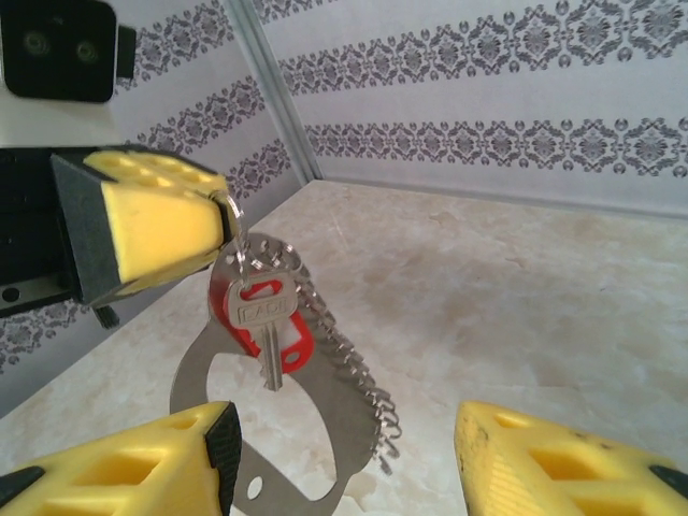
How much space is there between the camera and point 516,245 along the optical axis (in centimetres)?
52.7

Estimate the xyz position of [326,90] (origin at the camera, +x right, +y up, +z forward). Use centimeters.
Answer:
(-3.3, 31.5, 77.3)

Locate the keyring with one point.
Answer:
[352, 414]

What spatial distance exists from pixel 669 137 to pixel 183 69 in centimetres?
71.9

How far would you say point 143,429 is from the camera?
0.077m

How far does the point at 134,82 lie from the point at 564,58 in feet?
2.067

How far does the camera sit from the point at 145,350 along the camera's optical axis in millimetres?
622

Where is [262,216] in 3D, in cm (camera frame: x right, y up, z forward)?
(-17.1, 9.7, 89.2)

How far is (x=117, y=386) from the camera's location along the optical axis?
0.578m

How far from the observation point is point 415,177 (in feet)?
2.476

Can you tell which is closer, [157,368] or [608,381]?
[608,381]

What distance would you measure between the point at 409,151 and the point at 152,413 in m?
0.554

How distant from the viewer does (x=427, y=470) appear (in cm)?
34.8

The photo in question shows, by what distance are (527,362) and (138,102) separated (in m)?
0.693

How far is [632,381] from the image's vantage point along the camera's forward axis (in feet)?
1.143

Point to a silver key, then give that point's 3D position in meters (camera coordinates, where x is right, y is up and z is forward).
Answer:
(263,312), at (-0.029, -0.018, 0.151)

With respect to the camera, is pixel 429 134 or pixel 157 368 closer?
pixel 157 368

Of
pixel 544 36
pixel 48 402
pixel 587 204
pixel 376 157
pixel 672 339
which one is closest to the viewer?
pixel 672 339

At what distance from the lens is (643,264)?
43.7 centimetres
